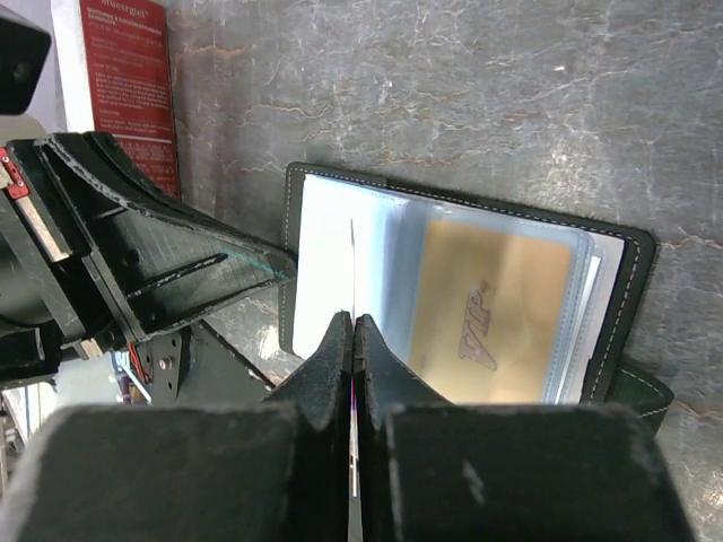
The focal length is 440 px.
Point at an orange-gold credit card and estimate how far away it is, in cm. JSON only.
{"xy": [490, 298], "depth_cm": 16.2}
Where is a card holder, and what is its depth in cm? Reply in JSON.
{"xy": [611, 256], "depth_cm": 13.7}
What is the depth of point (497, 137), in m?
0.161
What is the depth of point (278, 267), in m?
0.224
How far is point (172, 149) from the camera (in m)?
0.313
